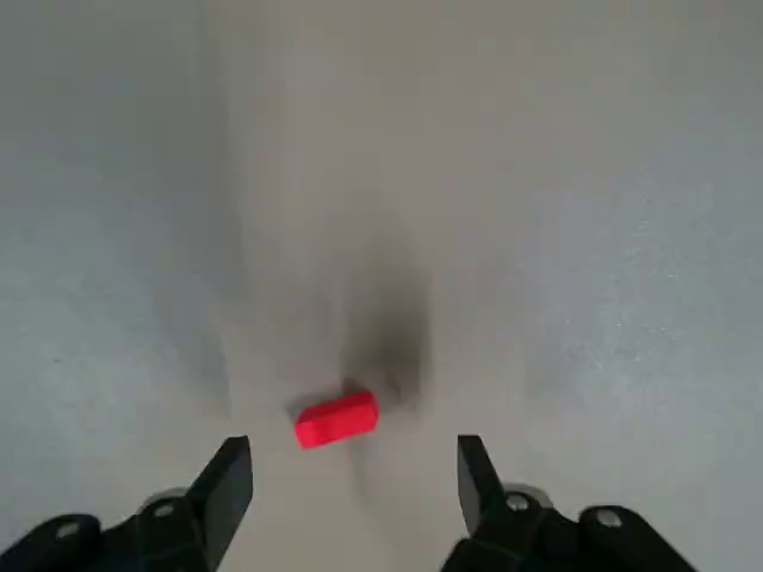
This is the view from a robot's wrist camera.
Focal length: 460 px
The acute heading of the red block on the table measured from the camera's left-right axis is 17 degrees.
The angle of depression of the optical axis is 78 degrees.
